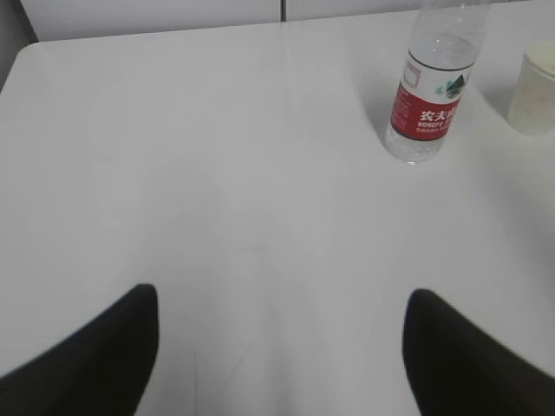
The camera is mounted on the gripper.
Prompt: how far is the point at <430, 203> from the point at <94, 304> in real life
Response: Roughly 30.7 cm.

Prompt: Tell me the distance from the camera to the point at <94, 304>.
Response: Roughly 34.0 cm.

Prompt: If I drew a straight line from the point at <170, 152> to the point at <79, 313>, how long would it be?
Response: Roughly 18.6 cm.

